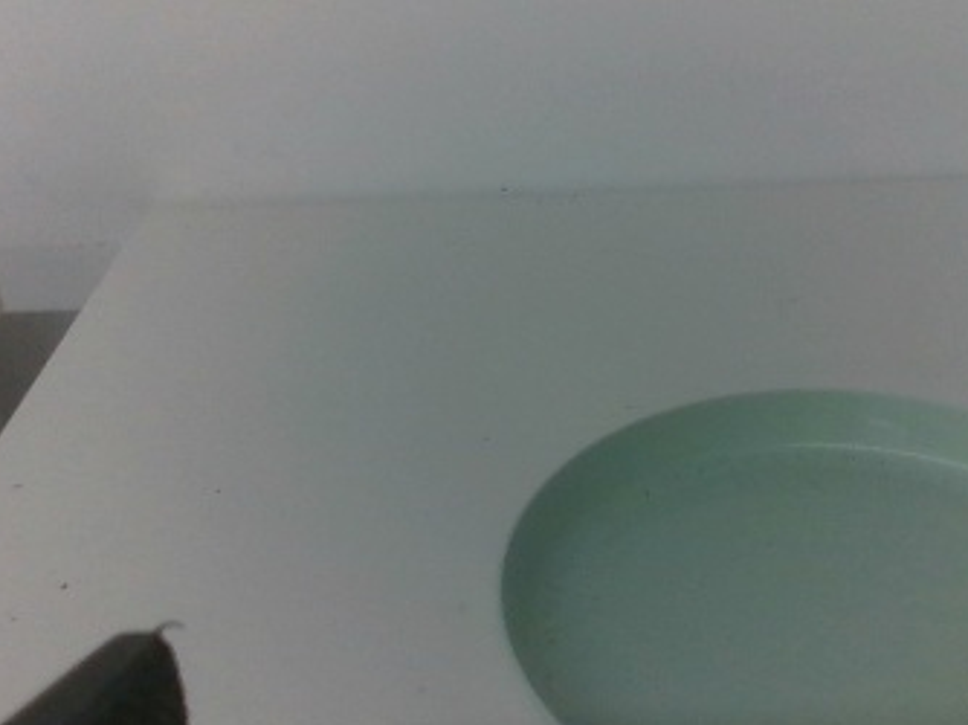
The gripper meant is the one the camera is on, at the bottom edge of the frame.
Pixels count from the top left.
[INFO] the mint green bowl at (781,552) z-depth (millimeters): 395
[INFO] left or right from the fingertips to the mint green bowl: right
